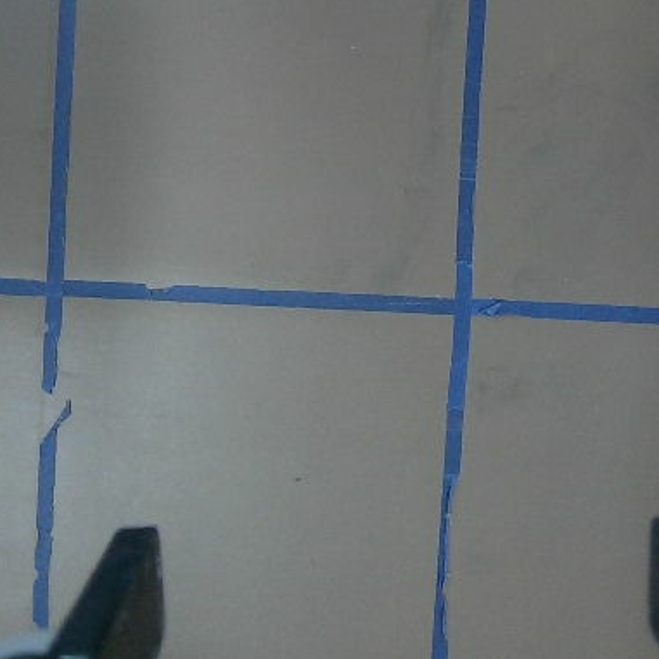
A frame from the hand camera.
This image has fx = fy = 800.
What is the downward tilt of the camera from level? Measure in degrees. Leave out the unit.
82
